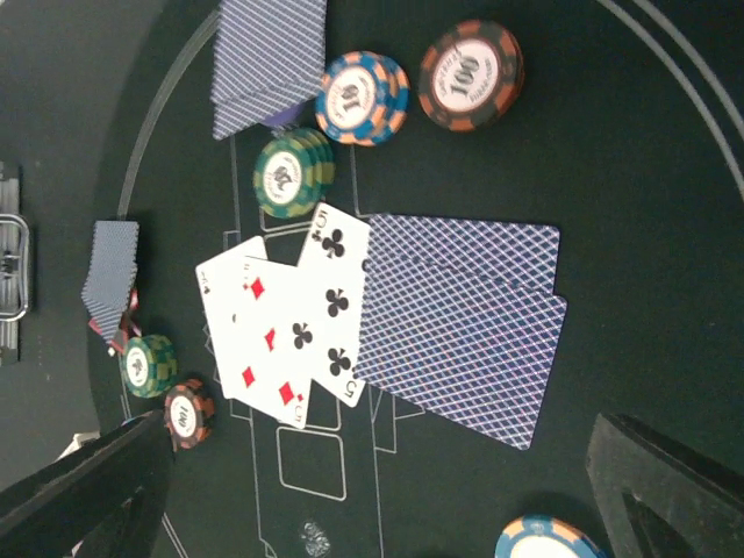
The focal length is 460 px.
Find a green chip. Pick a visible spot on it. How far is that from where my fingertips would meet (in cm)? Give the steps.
Where the fingertips would meet: pixel (380, 438), depth: about 9.6 cm
Green chip: pixel (287, 188), depth: about 22.6 cm
Ahead = object depth - fingertip depth = 22.6 - 9.6 = 13.0 cm
Right of the fingertips: about -4.2 cm
Down from the fingertips: about -7.9 cm
Total distance = sqrt(ahead^2 + right^2 + down^2) = sqrt(13.0^2 + (-4.2)^2 + (-7.9)^2) = 15.8 cm
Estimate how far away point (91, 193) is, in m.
0.370
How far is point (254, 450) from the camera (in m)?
0.264
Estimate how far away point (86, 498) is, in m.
0.070
